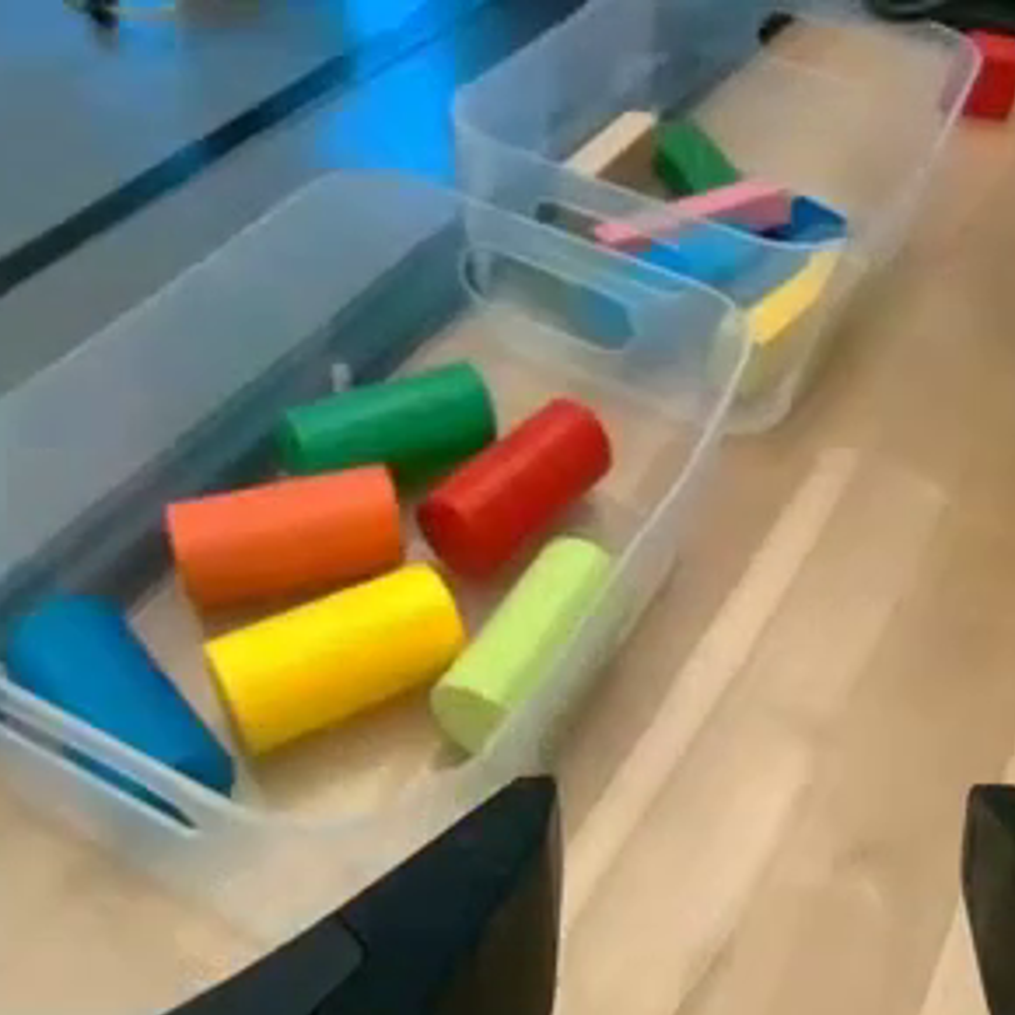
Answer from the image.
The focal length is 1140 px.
As a shutter curtain closes across the frame starting from the left, which is hidden last, the red cylinder block near (509, 491) or the orange cylinder near (292, 537)? Answer: the red cylinder block
Suppose the picture is reflected across a vertical line. Would the orange cylinder near (292, 537) then sit to the right or left of the red cylinder block near (509, 491)? Answer: right
